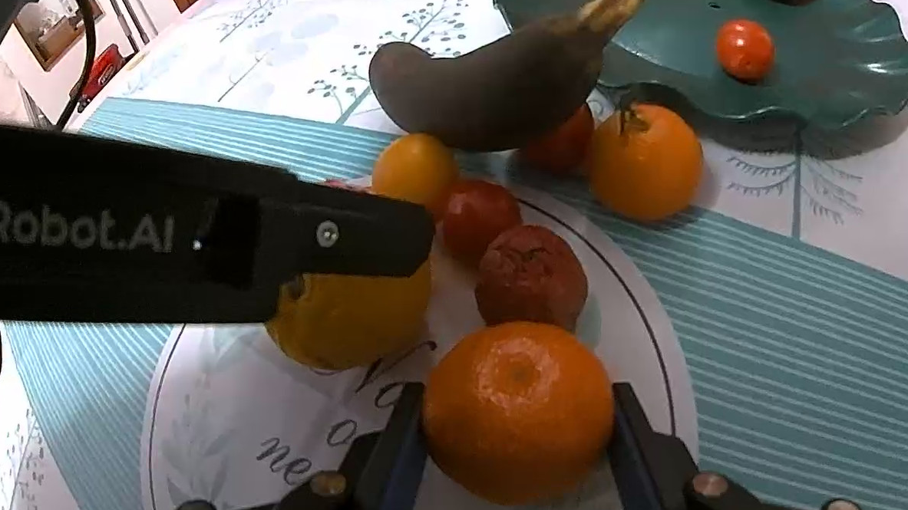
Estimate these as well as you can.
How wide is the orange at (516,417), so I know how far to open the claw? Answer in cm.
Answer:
Roughly 4.4 cm.
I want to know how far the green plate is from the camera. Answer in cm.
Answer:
It's roughly 18.9 cm from the lens.
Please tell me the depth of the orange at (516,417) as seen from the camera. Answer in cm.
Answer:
Roughly 9.5 cm from the viewpoint.
